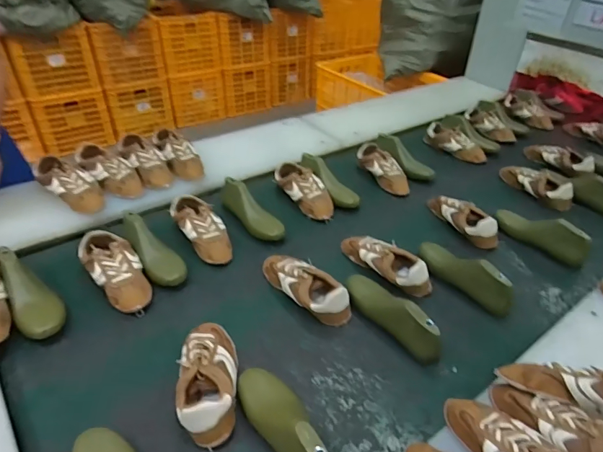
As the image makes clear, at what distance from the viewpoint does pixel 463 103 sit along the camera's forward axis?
172.9 cm

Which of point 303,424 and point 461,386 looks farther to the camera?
point 461,386

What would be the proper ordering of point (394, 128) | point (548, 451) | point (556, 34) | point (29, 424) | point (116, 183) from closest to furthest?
point (548, 451) < point (29, 424) < point (116, 183) < point (394, 128) < point (556, 34)

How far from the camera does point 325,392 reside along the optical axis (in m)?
0.730

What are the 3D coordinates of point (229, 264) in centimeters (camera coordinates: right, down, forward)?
(-15.9, 9.0, 98.8)

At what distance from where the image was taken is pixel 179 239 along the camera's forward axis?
104.3 cm

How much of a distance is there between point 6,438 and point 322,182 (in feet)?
2.789

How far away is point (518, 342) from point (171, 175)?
931 mm

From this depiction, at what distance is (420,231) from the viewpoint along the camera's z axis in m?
1.112

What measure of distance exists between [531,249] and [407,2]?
1566 mm

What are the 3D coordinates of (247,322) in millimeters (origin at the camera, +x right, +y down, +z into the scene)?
(-104, 192, 857)

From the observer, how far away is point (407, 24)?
7.002 feet

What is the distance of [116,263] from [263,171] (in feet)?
1.679

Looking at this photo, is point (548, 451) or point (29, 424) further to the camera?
point (29, 424)

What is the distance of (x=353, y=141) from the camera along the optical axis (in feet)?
4.843

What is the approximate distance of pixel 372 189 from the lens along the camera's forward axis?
4.157 feet

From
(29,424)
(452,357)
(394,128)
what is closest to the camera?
(29,424)

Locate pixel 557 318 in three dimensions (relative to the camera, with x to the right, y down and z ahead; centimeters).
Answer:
(52.3, 18.9, 83.4)

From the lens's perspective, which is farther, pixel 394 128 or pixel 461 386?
pixel 394 128

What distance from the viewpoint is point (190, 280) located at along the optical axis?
94.6 centimetres

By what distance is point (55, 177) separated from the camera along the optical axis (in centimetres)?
110.3

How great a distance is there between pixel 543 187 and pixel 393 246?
61.0 centimetres

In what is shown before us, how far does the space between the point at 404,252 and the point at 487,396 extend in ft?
1.149
